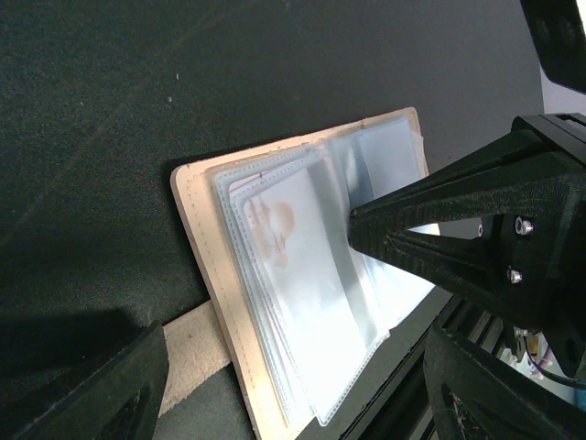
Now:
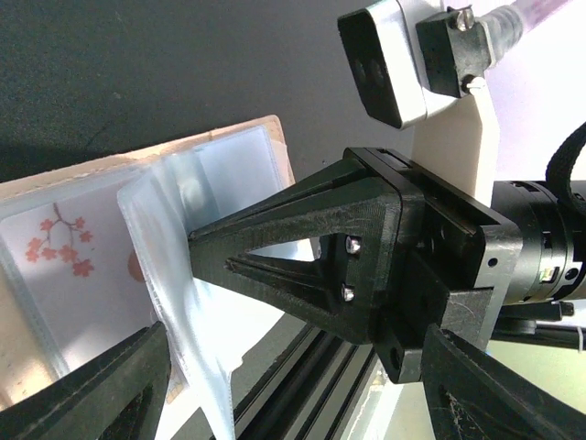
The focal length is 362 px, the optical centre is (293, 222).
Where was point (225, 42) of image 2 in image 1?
[373, 38]
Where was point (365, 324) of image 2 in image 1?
[532, 310]
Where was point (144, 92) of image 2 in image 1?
[313, 83]
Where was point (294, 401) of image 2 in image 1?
[420, 397]
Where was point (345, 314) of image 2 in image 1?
[510, 297]
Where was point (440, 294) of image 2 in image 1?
out of view
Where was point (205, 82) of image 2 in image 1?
[357, 75]
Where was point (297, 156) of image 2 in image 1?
[428, 150]
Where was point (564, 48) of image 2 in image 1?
out of view
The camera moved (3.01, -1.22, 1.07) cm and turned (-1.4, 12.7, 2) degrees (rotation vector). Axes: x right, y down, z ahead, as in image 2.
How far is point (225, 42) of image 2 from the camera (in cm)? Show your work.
In image 1: (373, 38)
Lens distortion: small
Corrected for the turn = (373, 38) rotated by (1.4, -12.7, -2) degrees = (285, 30)
Parallax in x = 285 - 225 = 60 px
Pixels from centre = 285 - 293 = -8 px
Depth = (focal length * move right - pixels from centre * move ahead) / parallax = (362 * 3.01 - (-8) * 1.07) / 60 = (1089.62 - (-8.56)) / 60 = 1098.18 / 60 = 18.3 cm
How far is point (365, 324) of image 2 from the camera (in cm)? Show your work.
In image 1: (532, 310)
Lens distortion: small
Corrected for the turn = (532, 310) rotated by (1.4, -12.7, -2) degrees = (432, 286)
Parallax in x = 432 - 365 = 67 px
Pixels from centre = 432 - 293 = 139 px
Depth = (focal length * move right - pixels from centre * move ahead) / parallax = (362 * 3.01 - 139 * 1.07) / 67 = (1089.62 - 148.73) / 67 = 940.89 / 67 = 14.0 cm
